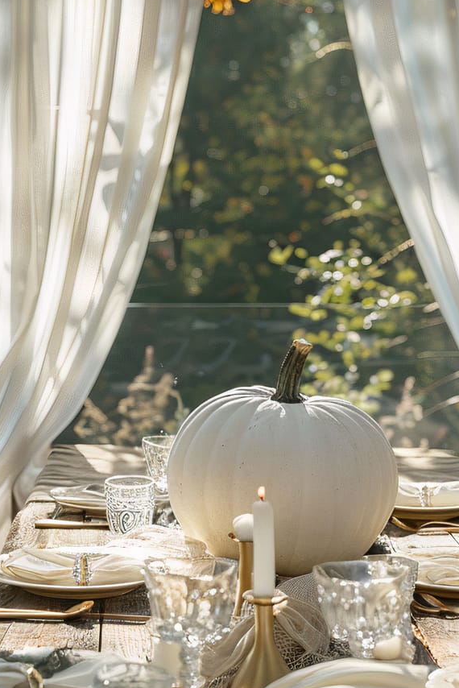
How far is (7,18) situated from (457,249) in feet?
3.82

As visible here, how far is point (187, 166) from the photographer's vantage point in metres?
5.53

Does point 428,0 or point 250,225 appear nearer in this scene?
point 428,0

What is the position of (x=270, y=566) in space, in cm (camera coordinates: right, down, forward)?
(4, 22, 109)

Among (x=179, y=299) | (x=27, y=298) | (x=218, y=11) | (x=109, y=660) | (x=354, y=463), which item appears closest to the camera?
(x=109, y=660)

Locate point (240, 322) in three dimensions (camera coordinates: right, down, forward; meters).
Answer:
(0.03, -0.06, 3.02)

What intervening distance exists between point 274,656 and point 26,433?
1.56 meters

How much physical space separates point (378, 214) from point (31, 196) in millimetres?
3170

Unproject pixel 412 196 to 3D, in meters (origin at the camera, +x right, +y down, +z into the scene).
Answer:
(0.43, -0.35, 2.63)

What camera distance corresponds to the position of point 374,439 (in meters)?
1.63

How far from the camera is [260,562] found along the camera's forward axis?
3.54 feet

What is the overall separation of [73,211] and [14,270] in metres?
0.19

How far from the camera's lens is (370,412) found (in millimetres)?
3083

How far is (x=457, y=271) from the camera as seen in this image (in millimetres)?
2636

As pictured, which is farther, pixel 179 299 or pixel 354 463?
pixel 179 299

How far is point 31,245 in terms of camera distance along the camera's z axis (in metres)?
2.59

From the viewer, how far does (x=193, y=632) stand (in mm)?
1144

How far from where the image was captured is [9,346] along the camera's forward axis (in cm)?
261

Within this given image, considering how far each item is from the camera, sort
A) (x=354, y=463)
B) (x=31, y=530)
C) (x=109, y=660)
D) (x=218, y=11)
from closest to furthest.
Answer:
(x=109, y=660), (x=354, y=463), (x=31, y=530), (x=218, y=11)

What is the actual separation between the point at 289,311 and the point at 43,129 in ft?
2.78

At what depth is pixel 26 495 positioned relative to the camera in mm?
2629

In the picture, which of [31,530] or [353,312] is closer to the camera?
[31,530]

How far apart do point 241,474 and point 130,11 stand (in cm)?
143
